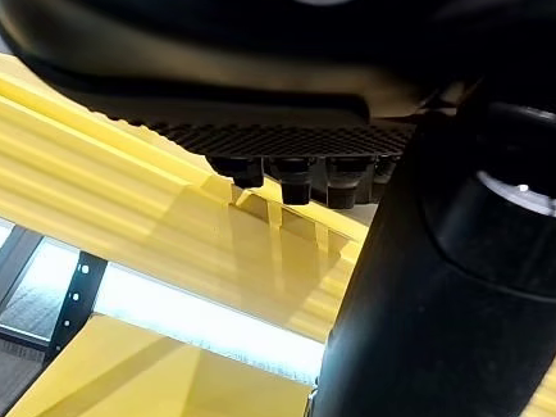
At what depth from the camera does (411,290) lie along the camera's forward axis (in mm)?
64

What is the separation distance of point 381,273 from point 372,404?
24 mm

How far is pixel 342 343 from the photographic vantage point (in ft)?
0.261

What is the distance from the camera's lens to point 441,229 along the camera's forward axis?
59mm

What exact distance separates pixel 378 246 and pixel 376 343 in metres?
0.018

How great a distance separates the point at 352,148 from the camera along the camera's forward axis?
2.93 inches

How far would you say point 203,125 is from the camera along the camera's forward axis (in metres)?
0.073

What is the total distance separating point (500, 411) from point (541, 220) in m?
0.033

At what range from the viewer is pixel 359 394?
0.071 metres

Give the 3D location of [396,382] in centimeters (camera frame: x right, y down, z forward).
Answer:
(2.1, 3.1, 6.5)

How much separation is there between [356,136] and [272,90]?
0.061 ft

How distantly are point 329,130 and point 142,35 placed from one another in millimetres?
32

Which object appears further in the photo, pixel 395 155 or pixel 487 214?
pixel 395 155

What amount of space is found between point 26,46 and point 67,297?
0.858 metres

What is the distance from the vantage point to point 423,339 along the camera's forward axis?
2.44 inches

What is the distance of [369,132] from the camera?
68mm

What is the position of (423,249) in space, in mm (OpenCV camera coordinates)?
(24, 7, 62)

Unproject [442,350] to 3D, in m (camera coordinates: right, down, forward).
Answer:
(0.027, 0.023, 0.060)

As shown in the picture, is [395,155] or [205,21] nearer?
[205,21]

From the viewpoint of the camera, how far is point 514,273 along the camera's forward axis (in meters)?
0.053

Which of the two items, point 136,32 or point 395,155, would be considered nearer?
point 136,32
